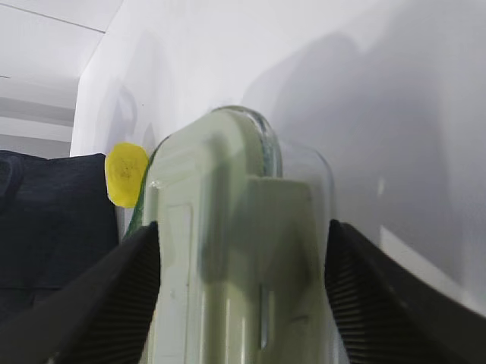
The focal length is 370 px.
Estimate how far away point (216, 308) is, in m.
0.117
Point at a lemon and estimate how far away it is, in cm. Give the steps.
Position in the image: (127, 162)
Edge pixels: (114, 203), (132, 143)
Span in the image = sqrt((132 - 114)^2 + (203 - 143)^2) = 63 px
Real span: about 6.2 cm
Depth = focal length * real span / span in the image = 370 * 6.2 / 63 = 36.4 cm
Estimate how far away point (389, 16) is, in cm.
14.5
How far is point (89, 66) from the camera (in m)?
0.862
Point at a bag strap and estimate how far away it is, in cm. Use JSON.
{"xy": [14, 163], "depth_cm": 38.7}
